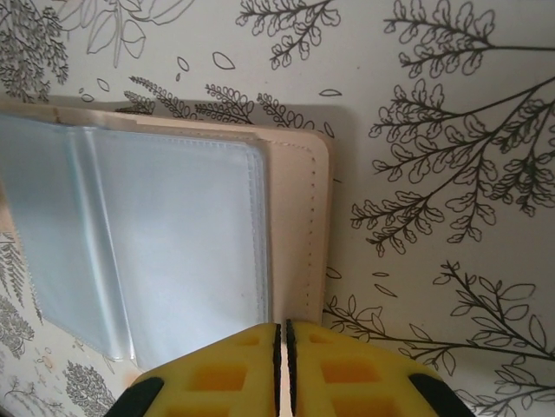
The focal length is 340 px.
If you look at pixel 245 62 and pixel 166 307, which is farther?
pixel 166 307

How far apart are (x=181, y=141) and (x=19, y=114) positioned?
0.281ft

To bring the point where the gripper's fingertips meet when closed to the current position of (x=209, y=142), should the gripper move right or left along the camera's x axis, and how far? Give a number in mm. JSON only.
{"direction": "left", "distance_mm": 19}

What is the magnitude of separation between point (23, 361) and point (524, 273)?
0.29 meters

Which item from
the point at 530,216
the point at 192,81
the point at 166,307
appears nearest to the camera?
the point at 530,216

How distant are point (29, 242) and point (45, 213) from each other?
0.03 m

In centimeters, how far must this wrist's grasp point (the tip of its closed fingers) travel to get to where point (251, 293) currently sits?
1.5

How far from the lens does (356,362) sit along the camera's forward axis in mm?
71

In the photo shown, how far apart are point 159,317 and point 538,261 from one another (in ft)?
0.38

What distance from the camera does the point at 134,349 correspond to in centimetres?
14.3

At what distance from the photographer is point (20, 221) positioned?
14.6cm

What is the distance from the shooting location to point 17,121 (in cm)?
12.2

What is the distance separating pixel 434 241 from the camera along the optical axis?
74mm

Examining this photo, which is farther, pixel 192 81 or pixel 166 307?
pixel 166 307

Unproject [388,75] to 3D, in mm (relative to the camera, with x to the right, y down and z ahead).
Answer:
(22, -27, 68)

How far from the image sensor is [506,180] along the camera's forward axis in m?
0.06

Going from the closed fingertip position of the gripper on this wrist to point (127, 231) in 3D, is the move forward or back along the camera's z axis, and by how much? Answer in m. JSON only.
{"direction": "forward", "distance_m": 0.022}

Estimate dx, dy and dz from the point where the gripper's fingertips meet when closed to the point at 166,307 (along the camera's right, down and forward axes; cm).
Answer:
(-4.1, -0.1, 2.6)

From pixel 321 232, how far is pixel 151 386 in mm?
48

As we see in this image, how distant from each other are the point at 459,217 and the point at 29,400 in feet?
1.06

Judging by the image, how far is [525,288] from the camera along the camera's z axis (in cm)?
6.8

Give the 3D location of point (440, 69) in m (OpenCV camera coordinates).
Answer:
(0.030, -0.026, 0.063)

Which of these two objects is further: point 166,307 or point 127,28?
point 166,307

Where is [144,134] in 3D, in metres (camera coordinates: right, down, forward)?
(-0.039, -0.021, 0.096)

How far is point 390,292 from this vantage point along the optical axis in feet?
0.27

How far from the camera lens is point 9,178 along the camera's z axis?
0.14 meters

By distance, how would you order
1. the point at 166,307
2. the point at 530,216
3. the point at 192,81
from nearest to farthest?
the point at 530,216, the point at 192,81, the point at 166,307
